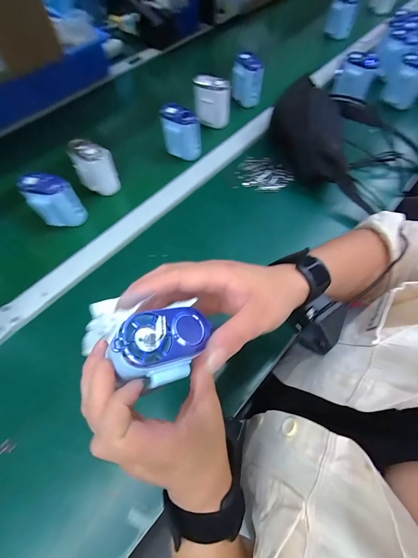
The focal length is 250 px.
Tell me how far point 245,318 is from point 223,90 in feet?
1.683

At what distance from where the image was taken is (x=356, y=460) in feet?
0.564

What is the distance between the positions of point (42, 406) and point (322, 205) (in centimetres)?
60.7

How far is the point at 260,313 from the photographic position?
19.0 centimetres

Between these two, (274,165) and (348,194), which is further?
(274,165)

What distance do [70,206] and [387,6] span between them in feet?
3.637

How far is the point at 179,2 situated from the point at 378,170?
0.738 metres

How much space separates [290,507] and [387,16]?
1.251 metres

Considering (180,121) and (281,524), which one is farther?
(180,121)

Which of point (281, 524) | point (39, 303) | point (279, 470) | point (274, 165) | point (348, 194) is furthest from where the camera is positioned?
point (274, 165)

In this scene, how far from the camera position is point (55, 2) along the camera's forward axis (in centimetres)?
93.9

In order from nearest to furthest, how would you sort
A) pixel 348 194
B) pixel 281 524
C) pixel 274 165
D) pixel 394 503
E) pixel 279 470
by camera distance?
pixel 394 503 < pixel 281 524 < pixel 279 470 < pixel 348 194 < pixel 274 165

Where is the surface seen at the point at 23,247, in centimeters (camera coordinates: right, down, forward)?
(-49.9, -8.4, 67.2)

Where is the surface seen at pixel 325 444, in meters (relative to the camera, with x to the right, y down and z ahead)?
(0.088, 0.125, 0.189)

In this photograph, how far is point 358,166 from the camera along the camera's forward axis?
48.5cm

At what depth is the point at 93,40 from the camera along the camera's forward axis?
0.603 meters

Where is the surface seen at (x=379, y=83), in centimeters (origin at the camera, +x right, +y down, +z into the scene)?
(37.7, -43.3, 55.2)

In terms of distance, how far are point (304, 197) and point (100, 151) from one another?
37.0 cm

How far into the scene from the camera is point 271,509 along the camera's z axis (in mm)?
184

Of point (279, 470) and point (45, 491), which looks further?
point (45, 491)

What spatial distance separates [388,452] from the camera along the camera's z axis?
0.538 feet

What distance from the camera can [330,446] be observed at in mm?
186

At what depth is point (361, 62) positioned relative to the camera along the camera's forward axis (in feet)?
1.682
